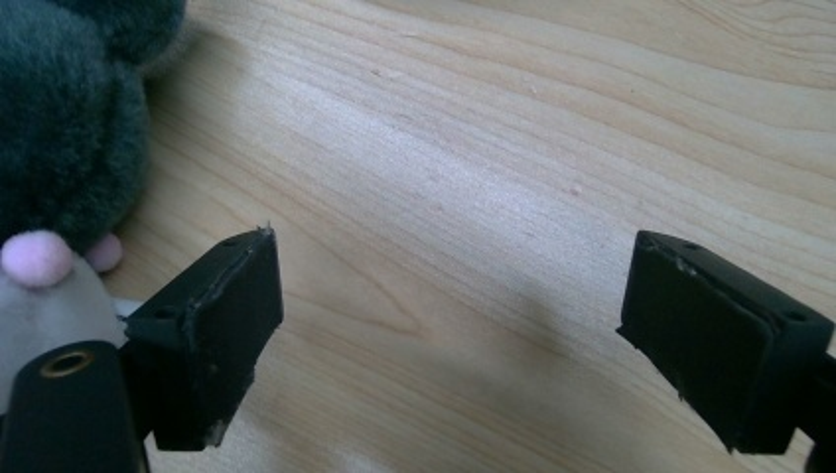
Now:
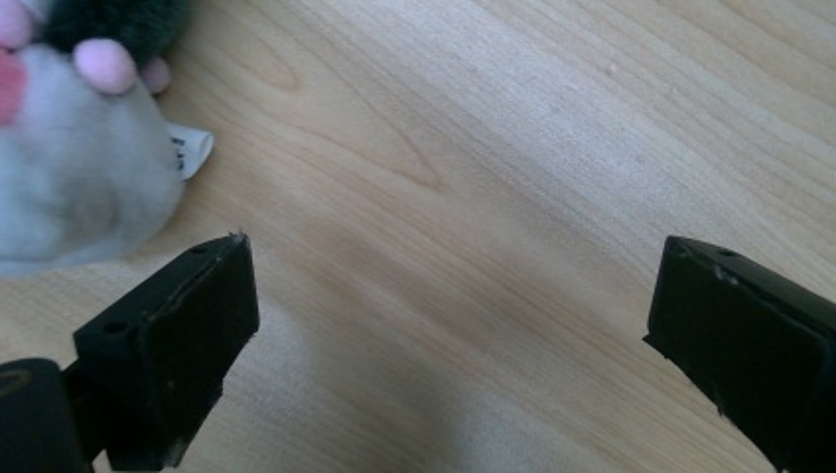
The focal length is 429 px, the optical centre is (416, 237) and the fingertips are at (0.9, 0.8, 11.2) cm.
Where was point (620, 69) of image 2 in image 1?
[585, 189]
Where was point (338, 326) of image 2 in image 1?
out of view
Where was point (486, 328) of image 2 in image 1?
out of view
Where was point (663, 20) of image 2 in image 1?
[615, 139]
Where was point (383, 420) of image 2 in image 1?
out of view
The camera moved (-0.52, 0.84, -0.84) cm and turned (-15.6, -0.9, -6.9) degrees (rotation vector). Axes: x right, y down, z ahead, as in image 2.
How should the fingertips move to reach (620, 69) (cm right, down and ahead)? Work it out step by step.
Match in image 1: (585, 189)
Lens distortion: small
Corrected for the turn = (585, 189) rotated by (15.6, 0.9, 6.9) degrees = (616, 87)
Parallax in y = 87 - 69 = 18 px
Pixels from centre = 87 - 237 = -150 px
Depth = (focal length * move down - pixels from centre * move ahead) / parallax = (429 * 0.84 - (-150) * (-0.84)) / 18 = (360.36 - 126) / 18 = 234.36 / 18 = 13.0 cm
Right of the camera = (x - centre x) * depth / focal length = (620 - 416) * 13.0 / 429 = 6.2 cm
Down from the camera = (y - centre y) * depth / focal length = (69 - 237) * 13.0 / 429 = -5.1 cm
Offset = (right, down, depth) - fingertips = (6.2, -5.1, 13.0) - (0.9, 0.8, 11.2) = (5.3, -5.9, 1.8) cm
Would closing now pinch that exact spot? no
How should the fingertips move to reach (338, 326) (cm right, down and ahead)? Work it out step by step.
Match in image 1: out of view, so can't triangulate
Depth by eye: about 12.4 cm
Right of the camera = (x - centre x) * depth / focal length = (338 - 416) * 12.4 / 429 = -2.3 cm
Down from the camera = (y - centre y) * depth / focal length = (326 - 237) * 12.4 / 429 = 2.6 cm
Offset = (right, down, depth) - fingertips = (-2.3, 2.6, 12.4) - (0.9, 0.8, 11.2) = (-3.2, 1.8, 1.2) cm
Would closing now pinch that exact spot? no
